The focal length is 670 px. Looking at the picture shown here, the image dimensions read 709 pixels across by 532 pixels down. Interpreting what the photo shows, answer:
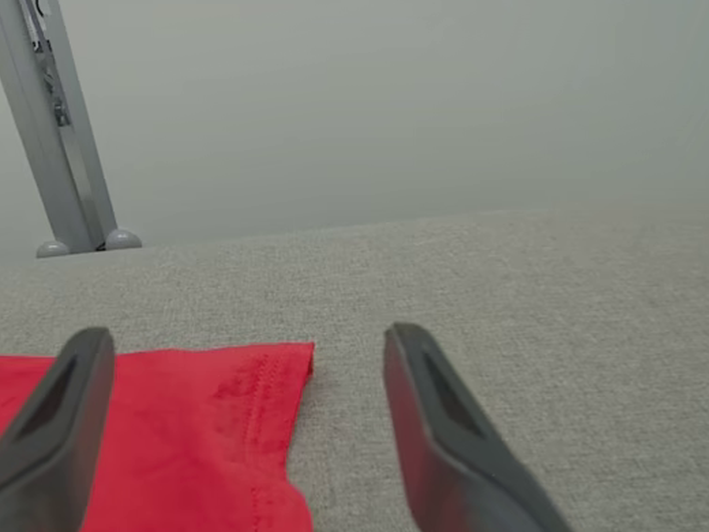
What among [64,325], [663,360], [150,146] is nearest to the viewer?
[663,360]

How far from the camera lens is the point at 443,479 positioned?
0.082m

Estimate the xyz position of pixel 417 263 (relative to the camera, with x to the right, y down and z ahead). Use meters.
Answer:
(0.032, -0.001, 0.372)

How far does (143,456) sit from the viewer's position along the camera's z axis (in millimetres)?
235

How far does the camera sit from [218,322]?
32.6 cm

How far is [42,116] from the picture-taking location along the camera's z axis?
635 mm

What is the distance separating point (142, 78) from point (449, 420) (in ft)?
2.022

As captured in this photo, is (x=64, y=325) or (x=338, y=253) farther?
(x=338, y=253)

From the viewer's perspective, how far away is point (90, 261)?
1.318 feet

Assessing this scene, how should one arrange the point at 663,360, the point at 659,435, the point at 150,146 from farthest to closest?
the point at 150,146 > the point at 663,360 > the point at 659,435

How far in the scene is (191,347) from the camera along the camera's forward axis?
12.02 inches

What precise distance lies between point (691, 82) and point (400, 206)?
28.2 centimetres

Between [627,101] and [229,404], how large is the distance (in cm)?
55.6

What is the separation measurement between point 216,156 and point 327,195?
122mm

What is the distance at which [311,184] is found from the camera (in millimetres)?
696

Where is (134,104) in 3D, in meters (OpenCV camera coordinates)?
(-0.217, -0.160, 0.640)

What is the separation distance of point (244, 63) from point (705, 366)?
475 millimetres

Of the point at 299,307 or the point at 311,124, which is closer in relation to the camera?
the point at 299,307

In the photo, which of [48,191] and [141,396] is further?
[48,191]

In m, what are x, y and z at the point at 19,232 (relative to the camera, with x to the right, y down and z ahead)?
(-0.365, -0.038, 0.687)

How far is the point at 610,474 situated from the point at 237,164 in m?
0.513

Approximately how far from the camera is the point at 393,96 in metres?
0.656

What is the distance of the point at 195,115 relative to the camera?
651 millimetres
